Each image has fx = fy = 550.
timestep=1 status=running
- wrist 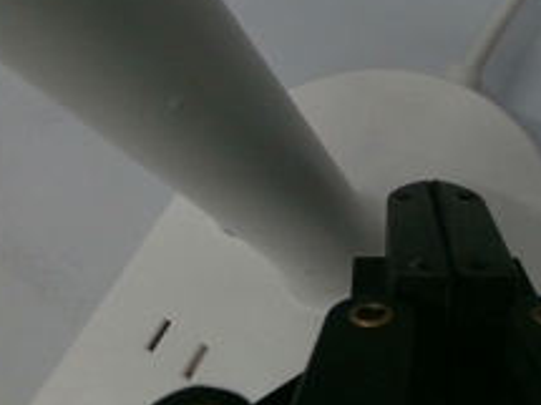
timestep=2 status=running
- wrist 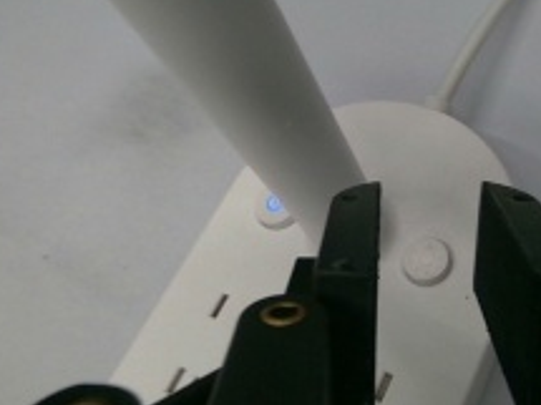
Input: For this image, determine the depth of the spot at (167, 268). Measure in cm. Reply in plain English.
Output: It's roughly 22.5 centimeters from the lens.
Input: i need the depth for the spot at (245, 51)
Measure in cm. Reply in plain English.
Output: Looks like 9.0 centimeters.
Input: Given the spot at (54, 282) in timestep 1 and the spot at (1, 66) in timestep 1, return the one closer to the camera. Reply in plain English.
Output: The spot at (54, 282) in timestep 1.
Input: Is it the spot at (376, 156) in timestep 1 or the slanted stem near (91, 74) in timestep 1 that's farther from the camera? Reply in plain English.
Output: The spot at (376, 156) in timestep 1, I'd say.
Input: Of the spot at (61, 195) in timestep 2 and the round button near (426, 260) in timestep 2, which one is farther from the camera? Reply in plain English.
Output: the spot at (61, 195) in timestep 2
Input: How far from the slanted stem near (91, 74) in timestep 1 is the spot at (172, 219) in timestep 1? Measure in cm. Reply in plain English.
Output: Estimated: 9.2 centimeters.
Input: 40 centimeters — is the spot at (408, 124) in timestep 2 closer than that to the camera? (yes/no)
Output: yes
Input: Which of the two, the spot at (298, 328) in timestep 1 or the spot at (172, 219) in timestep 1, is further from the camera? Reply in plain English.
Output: The more distant is the spot at (172, 219) in timestep 1.
